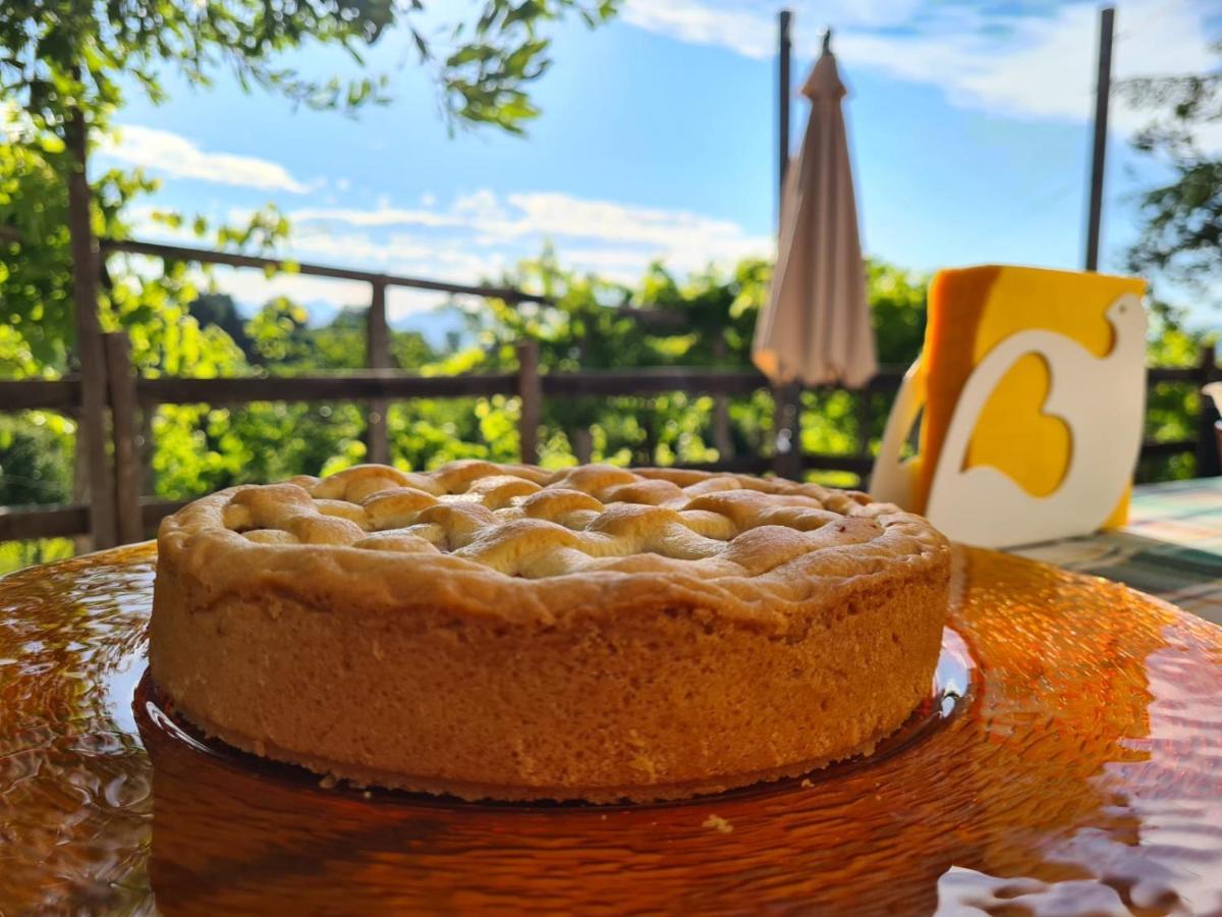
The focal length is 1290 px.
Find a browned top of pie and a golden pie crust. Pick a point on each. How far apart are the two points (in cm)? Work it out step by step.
Browned top of pie: pixel (549, 540), depth ≈ 41.1 cm
Golden pie crust: pixel (546, 626), depth ≈ 38.3 cm
Gap across the image ≈ 2.4 cm
Depth gap = 41.1 − 38.3 = 2.8 cm
Distance = √(gap across the image² + depth gap²) = √(2.4² + 2.8²) = 3.7 cm
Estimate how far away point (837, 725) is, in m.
0.401
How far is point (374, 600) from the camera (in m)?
0.386
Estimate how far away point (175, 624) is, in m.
0.407
